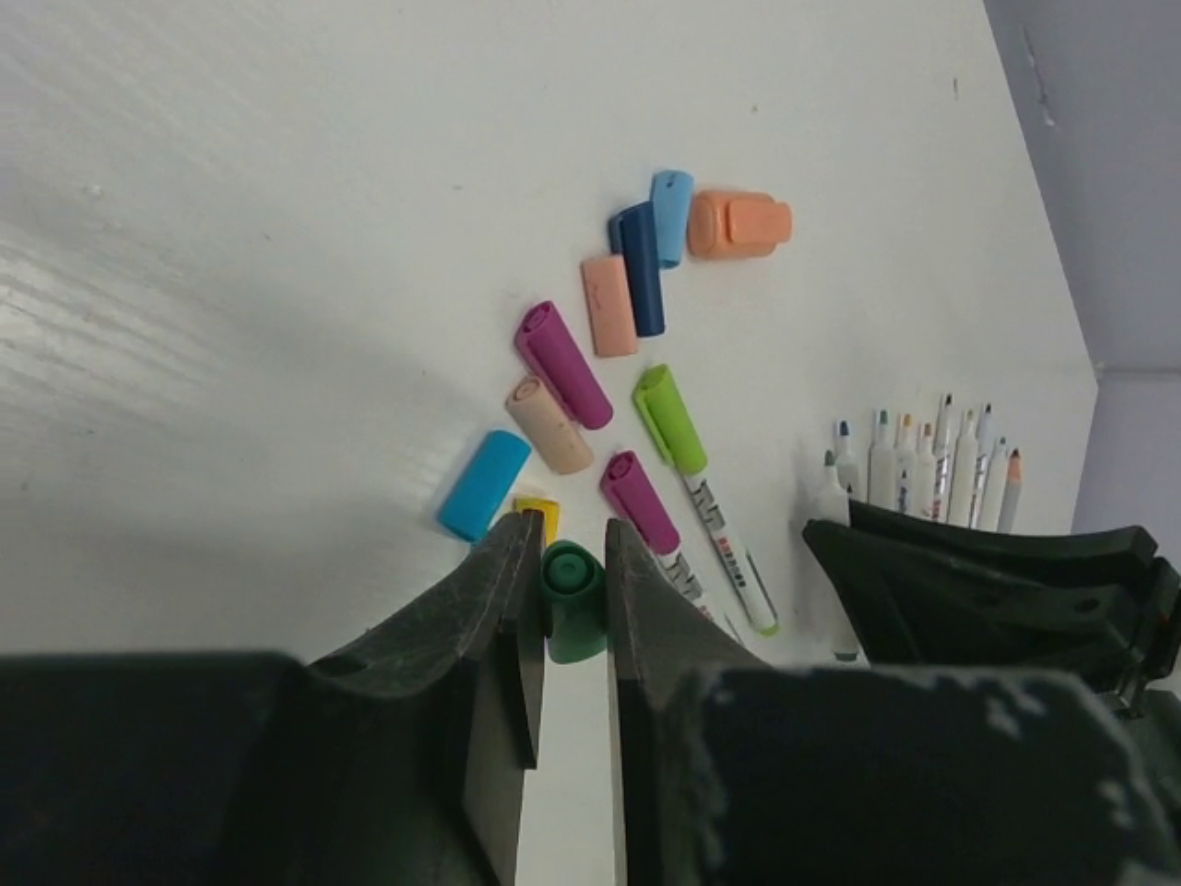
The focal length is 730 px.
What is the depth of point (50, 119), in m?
0.123
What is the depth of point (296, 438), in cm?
16.0
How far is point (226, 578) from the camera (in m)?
0.153
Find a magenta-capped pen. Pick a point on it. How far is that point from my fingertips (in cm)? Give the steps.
Where the fingertips would meet: at (576, 528), depth ≈ 15.0 cm
Magenta-capped pen: at (543, 340), depth ≈ 20.0 cm
Ahead = object depth - fingertip depth = 20.0 - 15.0 = 5.0 cm
Right of the fingertips ≈ -1.1 cm
Down from the fingertips ≈ -4.6 cm
Total distance = sqrt(ahead^2 + right^2 + down^2) = sqrt(5.0^2 + (-1.1)^2 + (-4.6)^2) = 6.9 cm
